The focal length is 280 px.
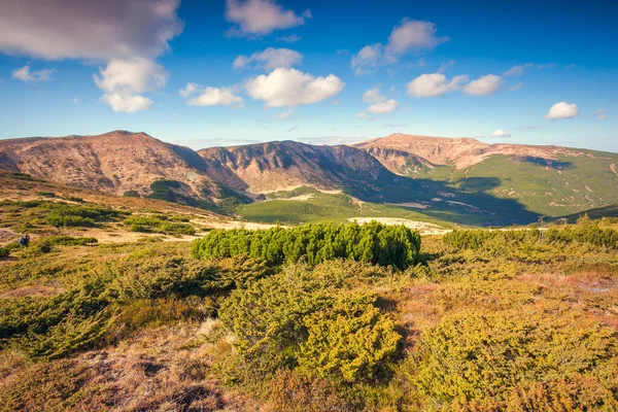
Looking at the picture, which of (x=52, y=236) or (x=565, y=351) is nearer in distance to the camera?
(x=565, y=351)

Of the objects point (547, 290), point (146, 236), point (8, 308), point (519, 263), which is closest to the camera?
point (8, 308)

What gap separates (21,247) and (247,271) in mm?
31927

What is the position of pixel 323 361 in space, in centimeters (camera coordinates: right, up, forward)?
(40, -416, 759)

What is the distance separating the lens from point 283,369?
788cm

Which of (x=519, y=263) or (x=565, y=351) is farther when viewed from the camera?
(x=519, y=263)

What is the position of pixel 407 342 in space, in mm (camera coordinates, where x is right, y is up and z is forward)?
(3045, -4225, 8750)

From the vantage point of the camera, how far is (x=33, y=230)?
40938 mm

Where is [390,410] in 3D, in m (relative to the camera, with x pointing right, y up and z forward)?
(1.88, -4.68, 6.47)

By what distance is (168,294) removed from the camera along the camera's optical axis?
13391 mm

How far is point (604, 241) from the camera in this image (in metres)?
34.1

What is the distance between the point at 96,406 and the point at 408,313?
991cm

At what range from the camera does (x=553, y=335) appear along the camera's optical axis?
736 centimetres

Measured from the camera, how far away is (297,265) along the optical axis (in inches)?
771

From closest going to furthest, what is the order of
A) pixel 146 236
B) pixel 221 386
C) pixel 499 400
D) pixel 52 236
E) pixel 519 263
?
1. pixel 499 400
2. pixel 221 386
3. pixel 519 263
4. pixel 52 236
5. pixel 146 236

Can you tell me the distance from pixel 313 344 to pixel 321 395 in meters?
1.37

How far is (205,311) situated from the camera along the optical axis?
12.7 meters

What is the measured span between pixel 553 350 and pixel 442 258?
20698mm

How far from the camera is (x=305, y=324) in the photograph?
8938 millimetres

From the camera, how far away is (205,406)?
696 cm

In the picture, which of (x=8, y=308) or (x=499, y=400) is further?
(x=8, y=308)

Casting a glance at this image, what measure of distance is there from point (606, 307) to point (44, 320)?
21242 millimetres

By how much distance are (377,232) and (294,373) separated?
19263 millimetres
